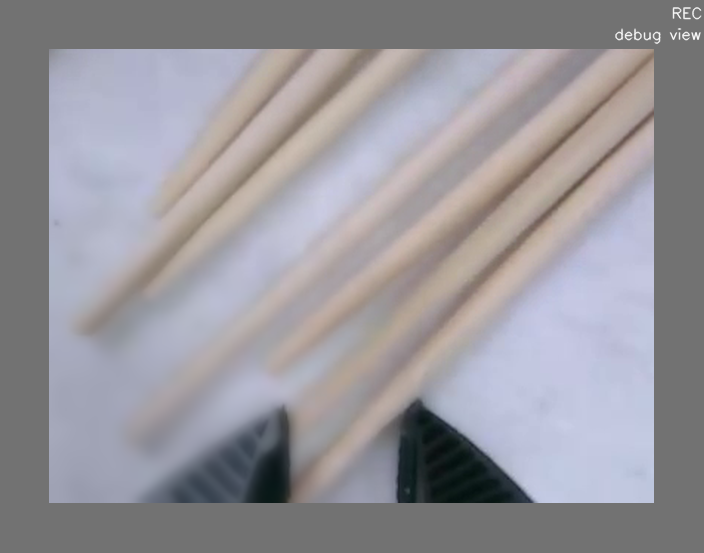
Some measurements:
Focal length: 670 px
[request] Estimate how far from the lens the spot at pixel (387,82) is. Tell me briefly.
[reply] The camera is 12.7 cm from the spot at pixel (387,82).
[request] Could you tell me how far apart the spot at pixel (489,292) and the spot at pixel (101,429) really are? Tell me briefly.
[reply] Looks like 9.6 cm.
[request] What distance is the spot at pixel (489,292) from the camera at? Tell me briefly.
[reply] The depth is 12.7 cm.
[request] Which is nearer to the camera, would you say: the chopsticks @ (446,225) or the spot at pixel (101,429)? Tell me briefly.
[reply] Looks like the chopsticks @ (446,225).
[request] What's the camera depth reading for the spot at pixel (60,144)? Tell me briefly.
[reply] The depth is 14.9 cm.
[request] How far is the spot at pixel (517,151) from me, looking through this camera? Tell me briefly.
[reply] I'd estimate 12.2 cm.
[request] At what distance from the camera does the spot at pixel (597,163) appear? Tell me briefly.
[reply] 12.2 cm from the camera.
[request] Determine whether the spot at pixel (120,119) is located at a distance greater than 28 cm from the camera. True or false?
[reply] false
